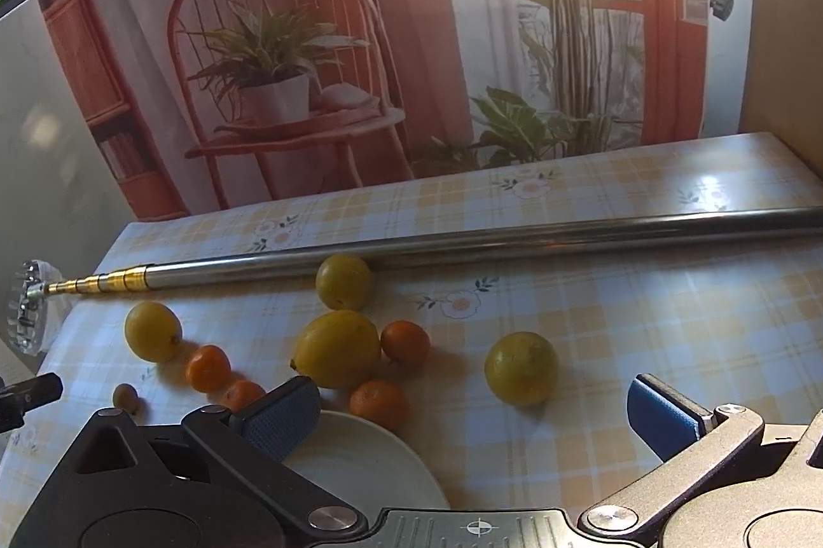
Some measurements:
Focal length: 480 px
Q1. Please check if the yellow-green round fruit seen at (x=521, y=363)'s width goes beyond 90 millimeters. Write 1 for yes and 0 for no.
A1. 0

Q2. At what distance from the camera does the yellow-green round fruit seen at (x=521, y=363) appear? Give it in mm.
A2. 284

